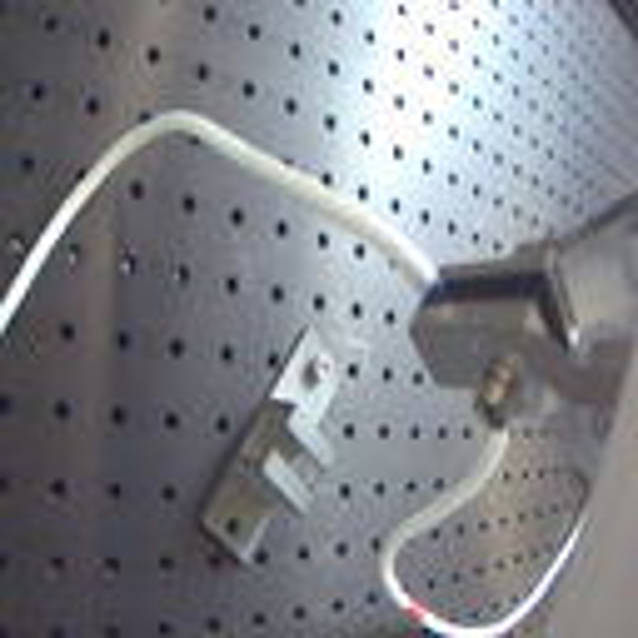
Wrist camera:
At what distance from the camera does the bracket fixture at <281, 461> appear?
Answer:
22.4 centimeters.
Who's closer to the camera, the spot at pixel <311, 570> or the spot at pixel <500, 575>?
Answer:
The spot at pixel <311, 570>.
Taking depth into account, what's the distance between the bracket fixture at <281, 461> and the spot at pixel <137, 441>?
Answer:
6.3 centimeters.
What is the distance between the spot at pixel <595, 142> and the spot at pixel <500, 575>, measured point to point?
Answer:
32.5 centimeters.
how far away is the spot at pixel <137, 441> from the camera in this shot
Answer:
21.5 centimeters.
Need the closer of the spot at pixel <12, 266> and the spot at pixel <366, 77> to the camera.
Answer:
The spot at pixel <12, 266>.
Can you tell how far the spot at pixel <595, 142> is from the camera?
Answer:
46.0 centimeters.
